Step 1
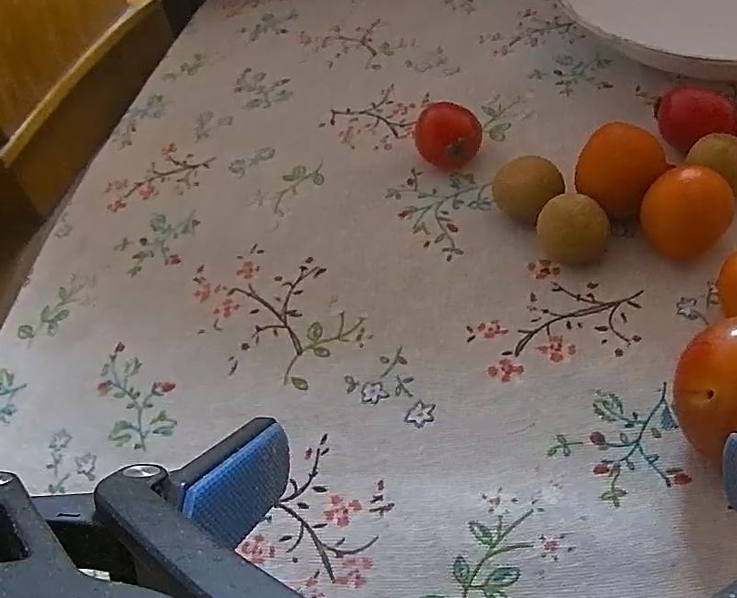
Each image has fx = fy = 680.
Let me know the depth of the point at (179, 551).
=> 8.0 centimeters
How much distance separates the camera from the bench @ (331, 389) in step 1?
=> 23.4 centimeters
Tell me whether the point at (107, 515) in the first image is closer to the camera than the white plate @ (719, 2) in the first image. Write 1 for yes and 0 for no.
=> 1
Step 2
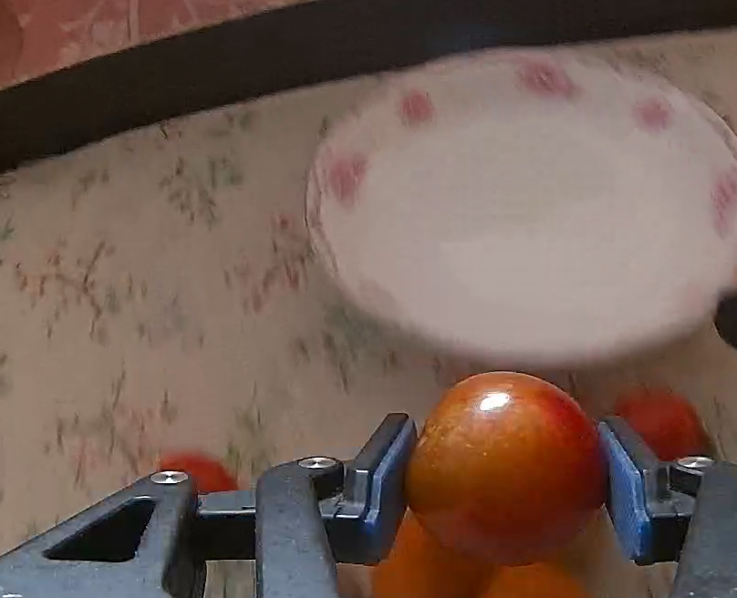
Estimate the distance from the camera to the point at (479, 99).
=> 31.8 centimeters
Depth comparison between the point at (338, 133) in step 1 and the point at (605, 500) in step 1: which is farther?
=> The point at (338, 133) in step 1
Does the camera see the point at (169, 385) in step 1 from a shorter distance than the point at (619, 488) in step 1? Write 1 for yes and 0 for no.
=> 0
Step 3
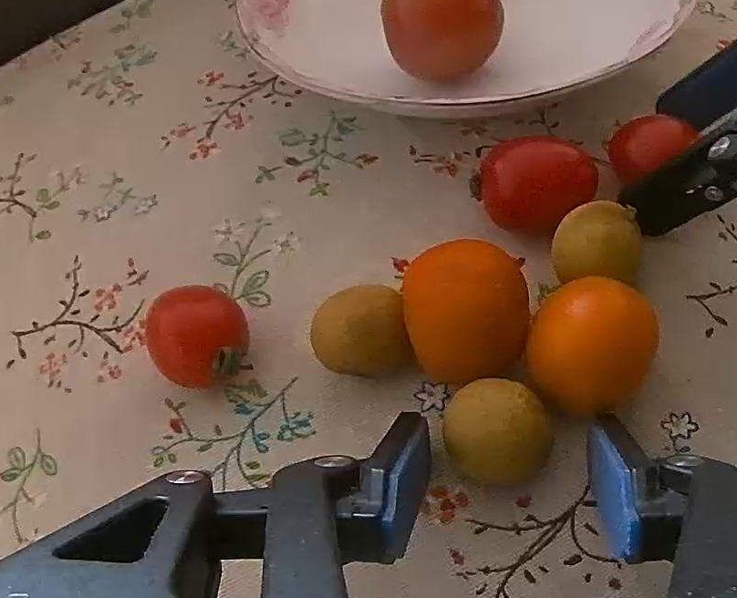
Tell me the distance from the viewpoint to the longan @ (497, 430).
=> 15.2 centimeters
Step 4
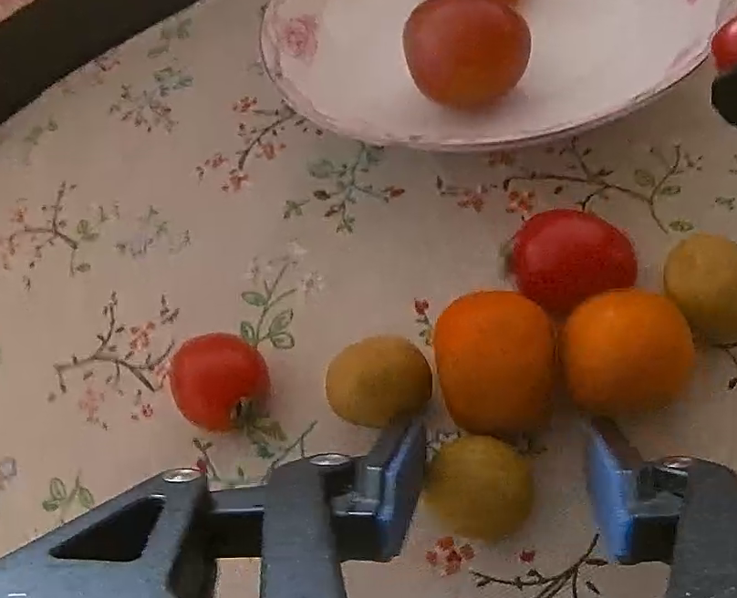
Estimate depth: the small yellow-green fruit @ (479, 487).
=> 15.3 centimeters
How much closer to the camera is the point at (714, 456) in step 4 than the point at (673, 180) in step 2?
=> 11.6 centimeters
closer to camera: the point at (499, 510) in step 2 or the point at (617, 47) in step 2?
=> The point at (499, 510) in step 2
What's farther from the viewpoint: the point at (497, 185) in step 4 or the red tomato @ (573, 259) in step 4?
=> The point at (497, 185) in step 4
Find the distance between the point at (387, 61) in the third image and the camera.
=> 25.1 centimeters
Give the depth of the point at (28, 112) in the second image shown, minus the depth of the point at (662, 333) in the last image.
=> 20.7 centimeters
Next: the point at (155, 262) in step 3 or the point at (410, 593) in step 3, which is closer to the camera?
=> The point at (410, 593) in step 3
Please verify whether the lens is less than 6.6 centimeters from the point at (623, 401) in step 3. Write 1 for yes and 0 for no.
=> 0
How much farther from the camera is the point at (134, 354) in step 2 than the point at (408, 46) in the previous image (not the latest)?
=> 5.3 centimeters
